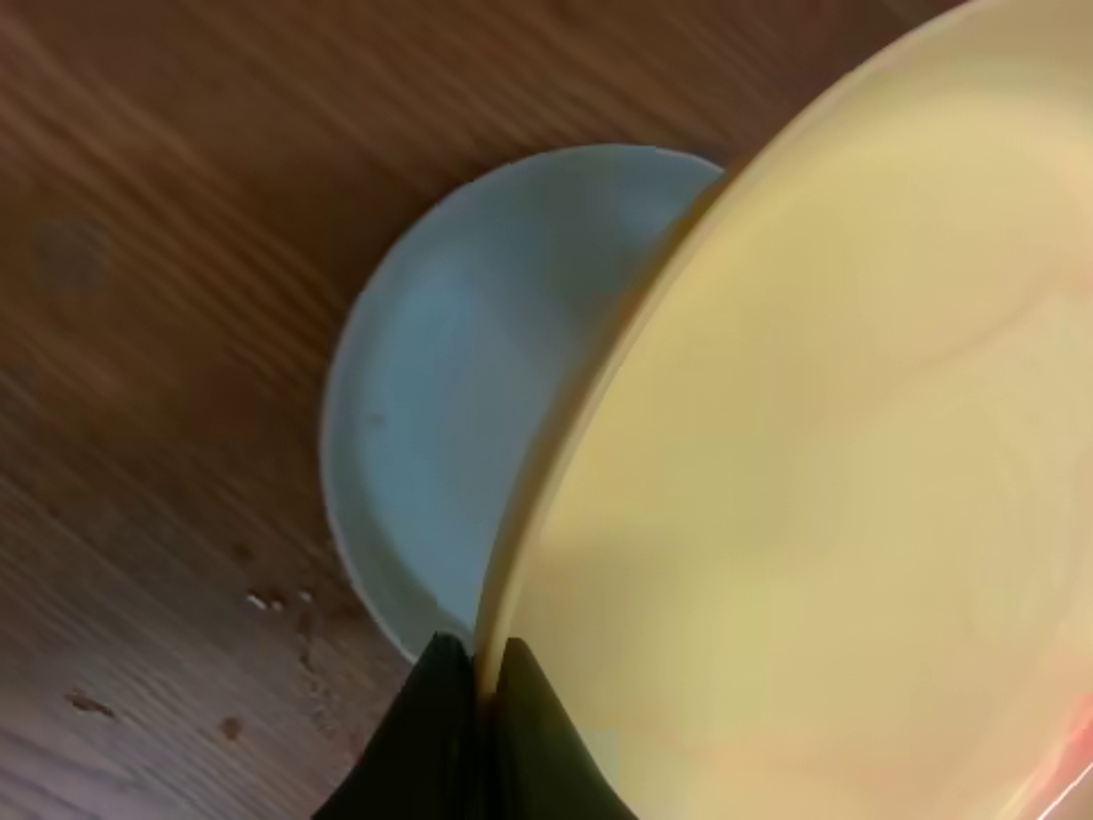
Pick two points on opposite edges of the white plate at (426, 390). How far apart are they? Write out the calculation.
Physical size: about 15.3 cm
Edge pixels: (353, 584), (588, 147)
Size in the image = sqrt((588 - 353)^2 + (584 - 147)^2) = 496 px
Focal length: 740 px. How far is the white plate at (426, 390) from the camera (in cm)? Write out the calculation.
Depth = focal length * physical size / size in the image = 740 * 15.3 / 496 = 22.8 cm
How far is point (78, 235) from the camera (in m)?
0.225
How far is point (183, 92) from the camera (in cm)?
22.9
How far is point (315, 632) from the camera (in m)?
0.237
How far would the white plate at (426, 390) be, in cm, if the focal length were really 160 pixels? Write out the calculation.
Depth = focal length * physical size / size in the image = 160 * 15.3 / 496 = 4.9 cm
